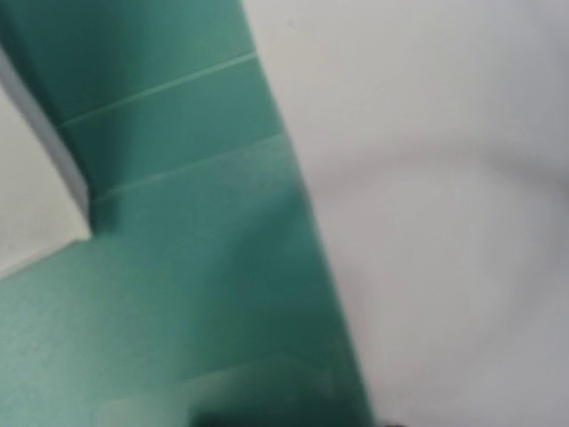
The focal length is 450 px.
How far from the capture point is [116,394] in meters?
0.095

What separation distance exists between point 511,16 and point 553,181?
0.042 m

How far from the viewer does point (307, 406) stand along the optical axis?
0.310ft

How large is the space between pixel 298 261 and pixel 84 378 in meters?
0.056

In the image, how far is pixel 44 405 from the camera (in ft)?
0.312

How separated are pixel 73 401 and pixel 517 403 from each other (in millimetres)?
103

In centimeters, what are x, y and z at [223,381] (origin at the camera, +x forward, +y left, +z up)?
(9.5, 1.2, -3.6)

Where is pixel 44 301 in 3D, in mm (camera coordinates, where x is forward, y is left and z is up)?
(98, 55, -20)

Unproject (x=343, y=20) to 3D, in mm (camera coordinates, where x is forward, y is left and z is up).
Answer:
(100, -15, 45)

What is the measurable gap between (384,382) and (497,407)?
0.028 metres

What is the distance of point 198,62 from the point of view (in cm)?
10.0

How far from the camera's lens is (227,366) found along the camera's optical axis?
0.313 feet

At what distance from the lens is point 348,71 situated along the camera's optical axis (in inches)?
3.91

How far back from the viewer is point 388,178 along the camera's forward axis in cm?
9.8

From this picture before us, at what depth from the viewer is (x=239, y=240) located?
99 millimetres

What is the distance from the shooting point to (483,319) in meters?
0.095

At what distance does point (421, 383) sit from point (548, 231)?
0.150 ft

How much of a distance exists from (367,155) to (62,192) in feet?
0.224
